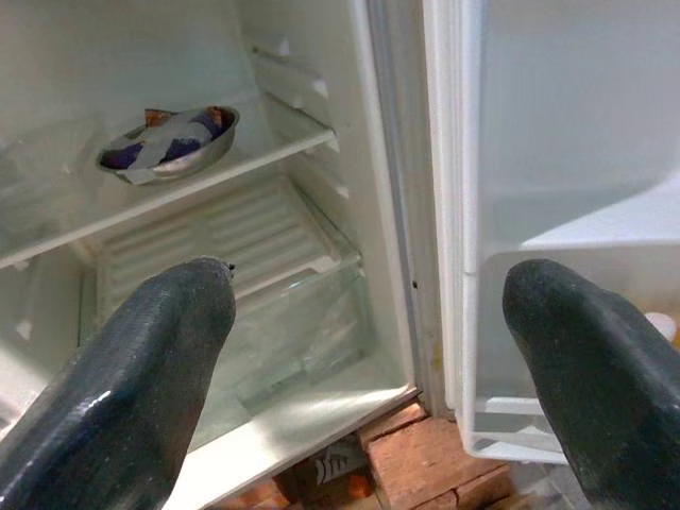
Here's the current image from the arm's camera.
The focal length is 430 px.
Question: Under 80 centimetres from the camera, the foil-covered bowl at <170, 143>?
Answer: yes

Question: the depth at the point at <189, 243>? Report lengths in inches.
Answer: 25.0 inches

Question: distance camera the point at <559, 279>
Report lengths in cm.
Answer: 8.2 centimetres

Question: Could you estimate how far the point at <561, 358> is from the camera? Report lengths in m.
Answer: 0.080 metres

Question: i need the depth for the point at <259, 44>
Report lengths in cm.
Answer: 56.2 centimetres

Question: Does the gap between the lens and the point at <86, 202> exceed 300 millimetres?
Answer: yes

